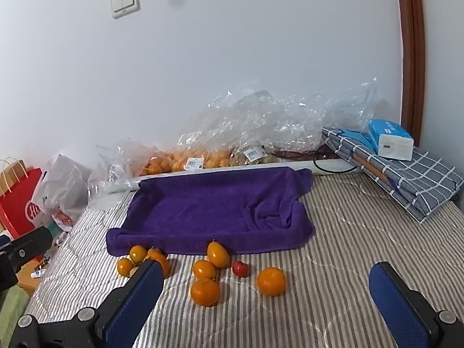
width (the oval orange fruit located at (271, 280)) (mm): 39
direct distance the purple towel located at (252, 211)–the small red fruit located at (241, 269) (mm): 146
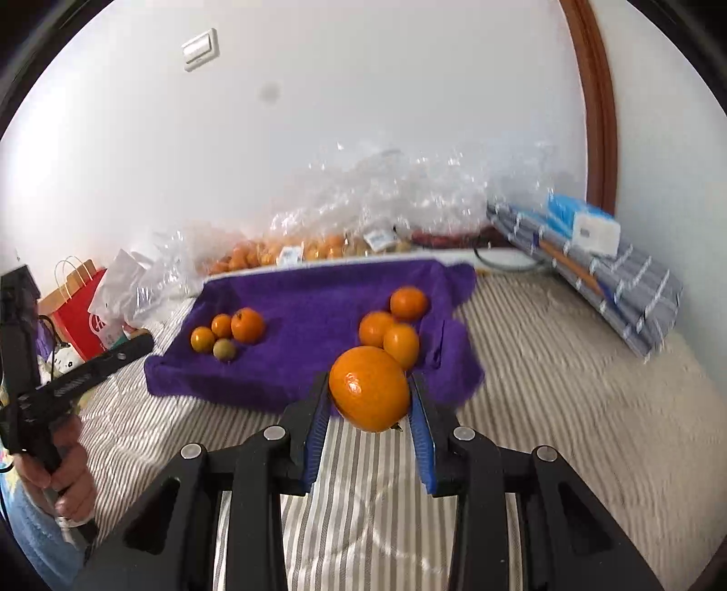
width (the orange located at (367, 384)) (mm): 29
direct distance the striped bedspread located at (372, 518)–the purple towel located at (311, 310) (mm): 258
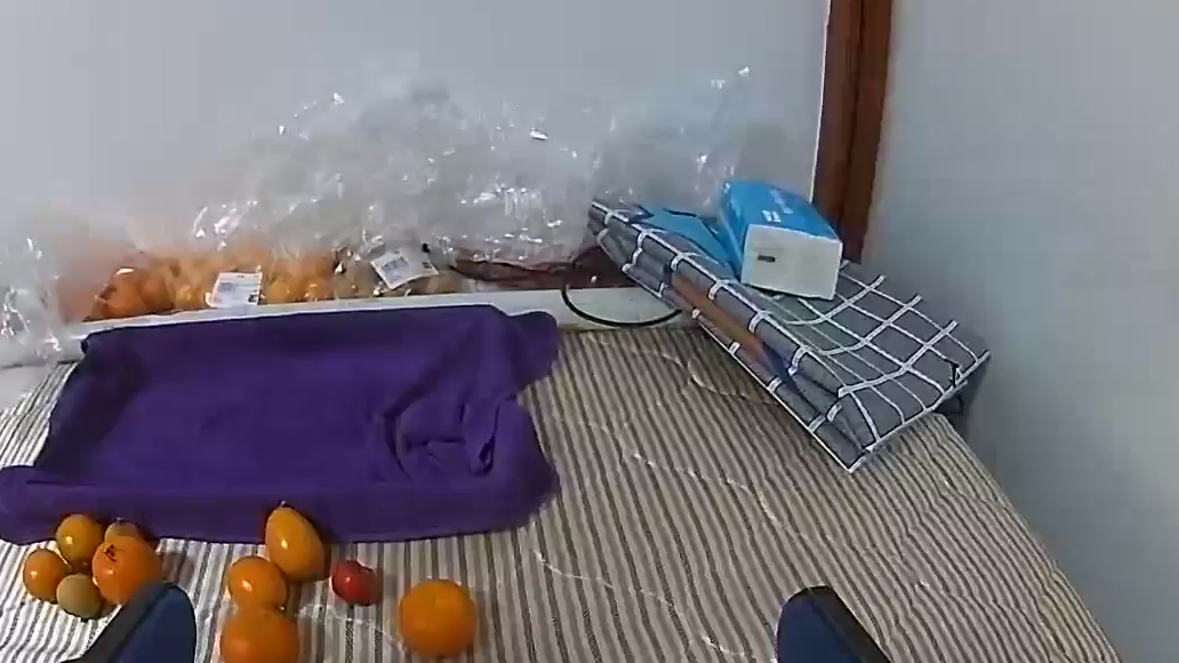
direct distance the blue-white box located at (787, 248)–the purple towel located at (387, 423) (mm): 351
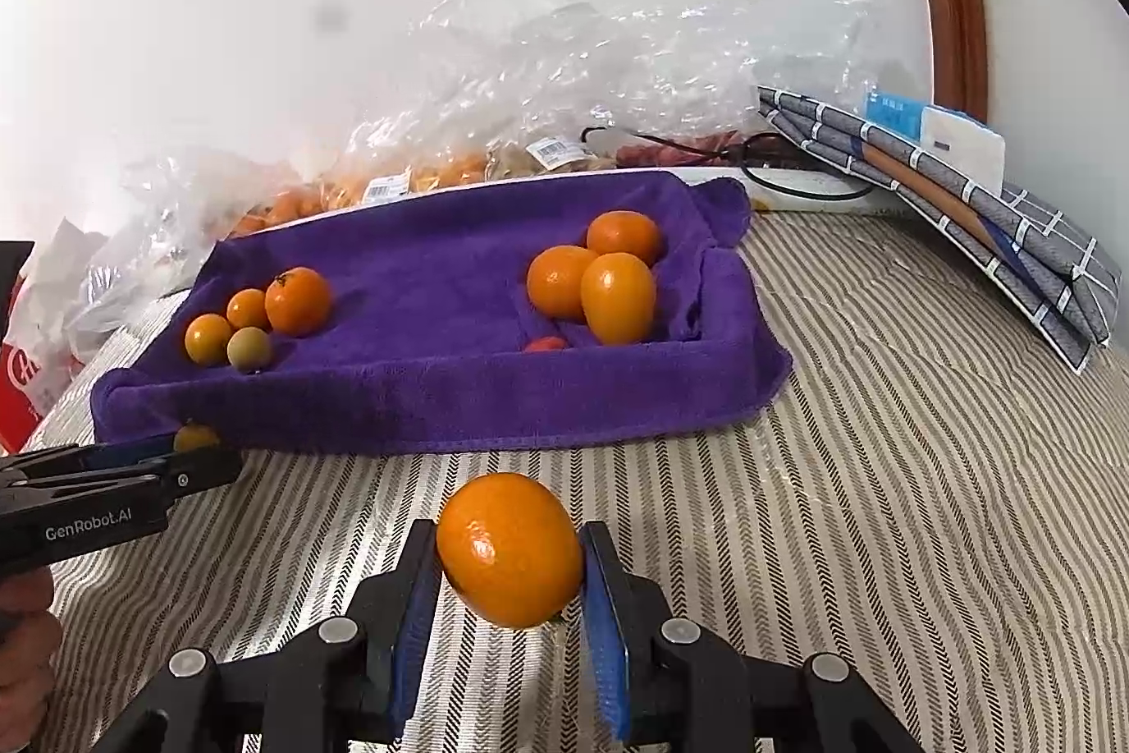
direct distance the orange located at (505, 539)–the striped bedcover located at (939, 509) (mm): 157
